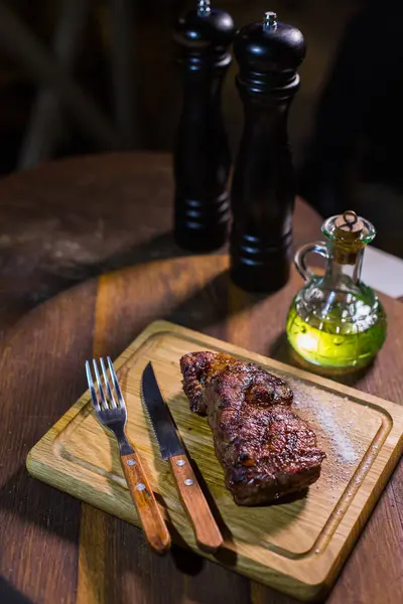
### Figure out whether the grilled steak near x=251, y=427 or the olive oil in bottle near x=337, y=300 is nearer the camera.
The grilled steak

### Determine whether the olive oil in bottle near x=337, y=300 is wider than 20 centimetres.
No

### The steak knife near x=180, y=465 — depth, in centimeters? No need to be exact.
86 centimetres

